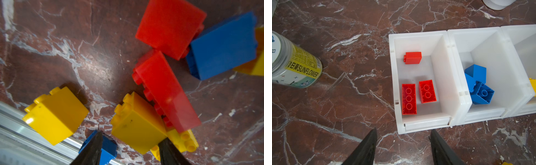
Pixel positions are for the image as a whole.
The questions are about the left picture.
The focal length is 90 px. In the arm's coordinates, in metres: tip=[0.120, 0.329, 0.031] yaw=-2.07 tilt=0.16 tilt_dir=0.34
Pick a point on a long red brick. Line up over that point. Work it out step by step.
Long red brick: pixel (164, 91)
Where the gripper would land: (127, 136)
Error right in the image ~ 0.026 m
Error up in the image ~ 0.052 m
Image right, in the arm's axes = (cos(yaw), sin(yaw)) = (cos(-2.07), sin(-2.07)) = (-0.479, -0.878)
Image up, in the arm's axes = (-sin(yaw), cos(yaw)) = (0.878, -0.479)
Move = error right * image right + error up * image up = 0.026 * (-0.479, -0.878) + 0.052 * (0.878, -0.479) = (0.033, -0.048) m
Goal = tip + move = (0.120, 0.329) + (0.033, -0.048) = (0.153, 0.281) m
Distance to move = sqrt(0.033**2 + (-0.048)**2) = 0.058 m
Lined up already (within 0.02 m)? 0.058 >= 0.02, so no
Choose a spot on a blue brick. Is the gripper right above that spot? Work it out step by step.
Blue brick: pixel (108, 148)
Where the gripper would land: (127, 136)
Error right in the image ~ -0.026 m
Error up in the image ~ -0.038 m
Image right, in the arm's axes = (cos(yaw), sin(yaw)) = (cos(-2.07), sin(-2.07)) = (-0.479, -0.878)
Image up, in the arm's axes = (-sin(yaw), cos(yaw)) = (0.878, -0.479)
Move = error right * image right + error up * image up = -0.026 * (-0.479, -0.878) + (-0.038) * (0.878, -0.479) = (-0.021, 0.041) m
Goal = tip + move = (0.120, 0.329) + (-0.021, 0.041) = (0.099, 0.370) m
Distance to move = sqrt((-0.021)**2 + 0.041**2) = 0.046 m
Lined up (within 0.02 m)? 0.046 >= 0.02, so no
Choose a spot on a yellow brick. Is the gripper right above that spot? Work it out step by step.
Yellow brick: pixel (137, 125)
Where the gripper would land: (127, 136)
Error right in the image ~ 0.009 m
Error up in the image ~ 0.022 m
Image right, in the arm's axes = (cos(yaw), sin(yaw)) = (cos(-2.07), sin(-2.07)) = (-0.479, -0.878)
Image up, in the arm's axes = (-sin(yaw), cos(yaw)) = (0.878, -0.479)
Move = error right * image right + error up * image up = 0.009 * (-0.479, -0.878) + 0.022 * (0.878, -0.479) = (0.015, -0.018) m
Goal = tip + move = (0.120, 0.329) + (0.015, -0.018) = (0.135, 0.311) m
Distance to move = sqrt(0.015**2 + (-0.018)**2) = 0.023 m
Lined up (within 0.02 m)? 0.023 >= 0.02, so no
